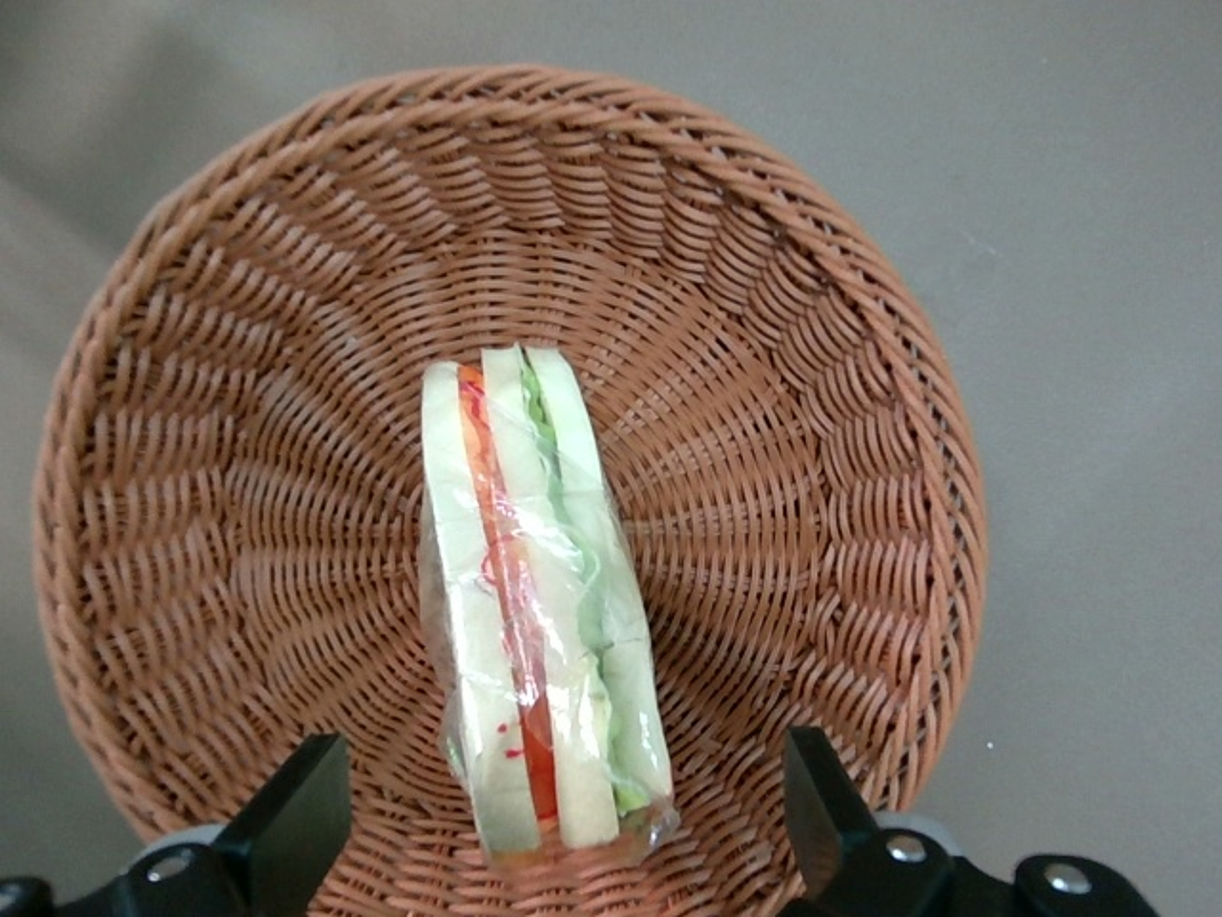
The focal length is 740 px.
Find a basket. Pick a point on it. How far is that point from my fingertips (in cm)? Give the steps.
Where the fingertips would meet: at (561, 707), depth ≈ 16.3 cm
Basket: at (440, 214), depth ≈ 25.1 cm
Ahead = object depth - fingertip depth = 25.1 - 16.3 = 8.8 cm
Right of the fingertips ≈ -4.8 cm
Down from the fingertips ≈ -13.9 cm
Distance = sqrt(ahead^2 + right^2 + down^2) = sqrt(8.8^2 + (-4.8)^2 + (-13.9)^2) = 17.1 cm
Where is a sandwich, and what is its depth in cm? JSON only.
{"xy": [558, 746], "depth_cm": 16.3}
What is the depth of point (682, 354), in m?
0.259
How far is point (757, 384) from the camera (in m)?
0.262
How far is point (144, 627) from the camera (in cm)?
24.9
